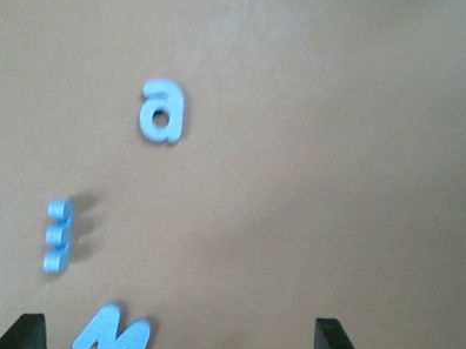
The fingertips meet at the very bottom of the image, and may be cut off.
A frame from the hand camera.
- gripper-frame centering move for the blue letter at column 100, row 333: Left by 1.9 inches, down by 1.4 inches
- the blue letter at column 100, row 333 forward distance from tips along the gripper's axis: 3.2 inches
